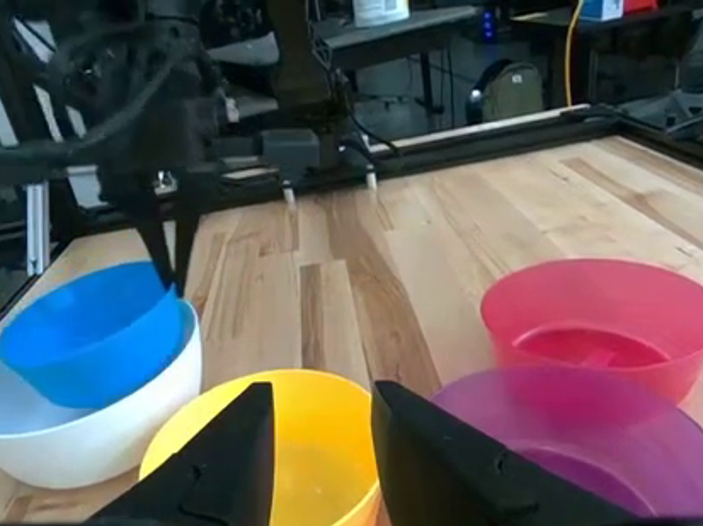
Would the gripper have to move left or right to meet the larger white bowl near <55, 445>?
Left
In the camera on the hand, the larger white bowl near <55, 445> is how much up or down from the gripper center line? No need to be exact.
11 centimeters down
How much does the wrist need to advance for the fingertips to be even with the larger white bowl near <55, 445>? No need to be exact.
Approximately 15 centimeters
